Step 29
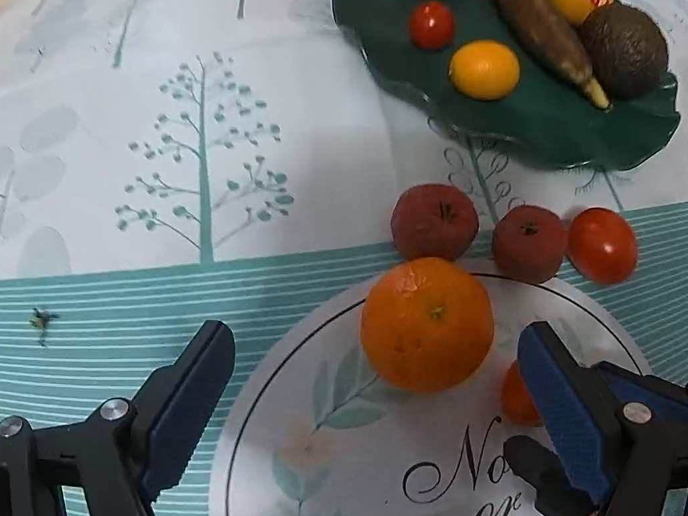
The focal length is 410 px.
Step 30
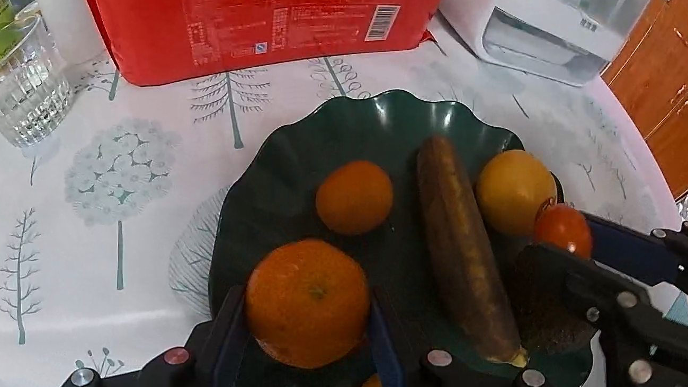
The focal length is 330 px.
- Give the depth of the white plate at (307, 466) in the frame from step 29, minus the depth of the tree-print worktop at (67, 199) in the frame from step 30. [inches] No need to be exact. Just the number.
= -2
